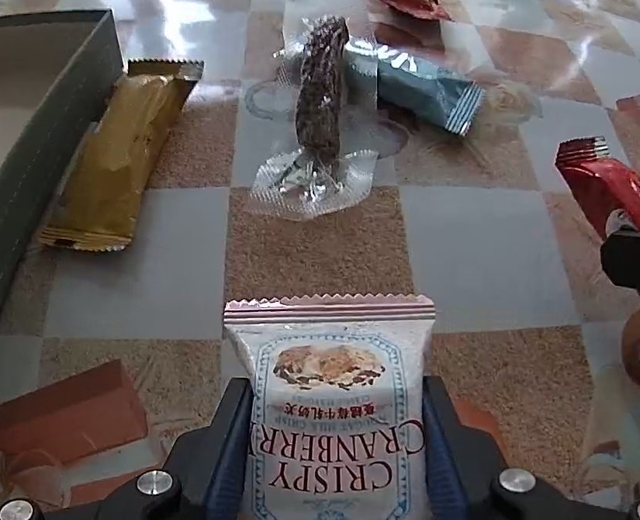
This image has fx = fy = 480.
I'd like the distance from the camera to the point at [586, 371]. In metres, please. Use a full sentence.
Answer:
Relative to the camera, the point at [586, 371] sits at a depth of 0.153 m.
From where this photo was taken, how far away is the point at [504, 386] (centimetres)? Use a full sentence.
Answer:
The point at [504, 386] has a depth from the camera of 14.9 cm.
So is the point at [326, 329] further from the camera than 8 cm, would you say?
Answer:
Yes
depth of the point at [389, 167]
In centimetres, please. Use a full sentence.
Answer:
In this image, the depth of the point at [389, 167] is roughly 19.1 cm.
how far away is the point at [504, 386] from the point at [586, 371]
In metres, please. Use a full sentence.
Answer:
As the crow flies, the point at [586, 371] to the point at [504, 386] is 0.036 m.
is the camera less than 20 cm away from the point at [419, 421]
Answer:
Yes
